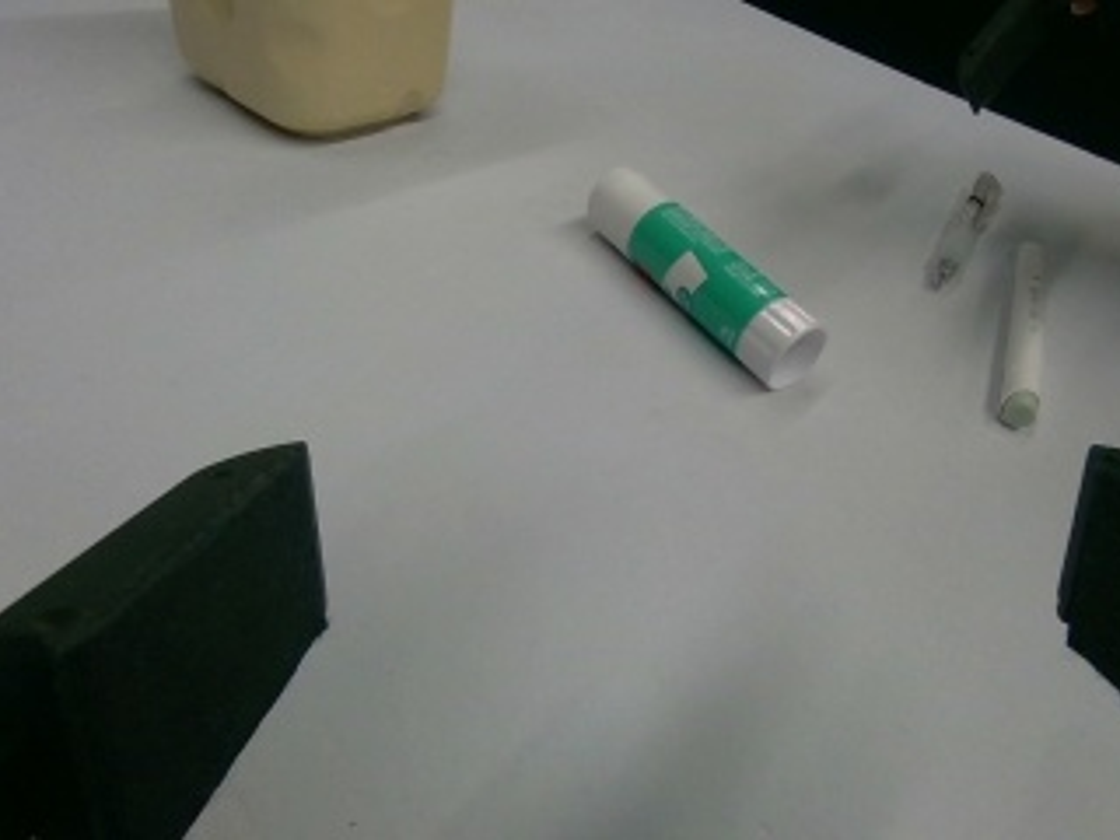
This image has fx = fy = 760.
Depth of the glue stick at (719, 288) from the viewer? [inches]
I'd estimate 9.3 in.
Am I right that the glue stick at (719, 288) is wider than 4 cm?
No.
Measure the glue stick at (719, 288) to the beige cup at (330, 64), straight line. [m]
About 0.158 m.
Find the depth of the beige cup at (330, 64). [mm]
Looks like 264 mm.
